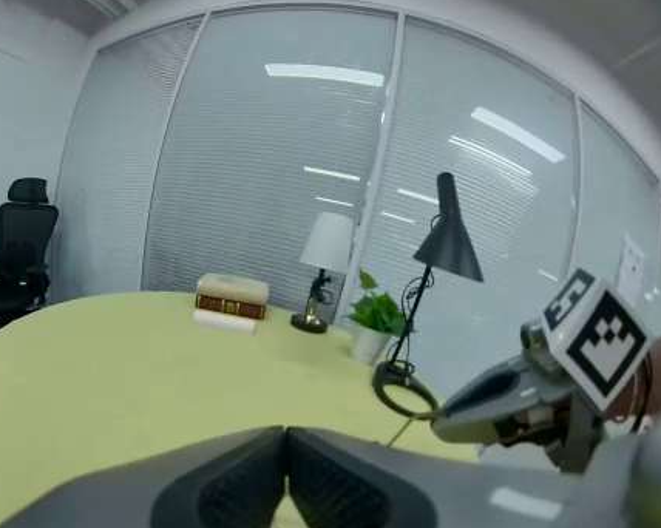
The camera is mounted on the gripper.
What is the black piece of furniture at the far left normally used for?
It is normally used for sitting on.
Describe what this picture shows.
A wide-angle view of a yellow table with two lamps, a potted plant and a stack of books in front of glass panels with blinds, with gripper parts in the foreground.
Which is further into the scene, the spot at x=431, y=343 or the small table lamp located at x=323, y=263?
The spot at x=431, y=343.
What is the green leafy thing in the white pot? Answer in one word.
Plant
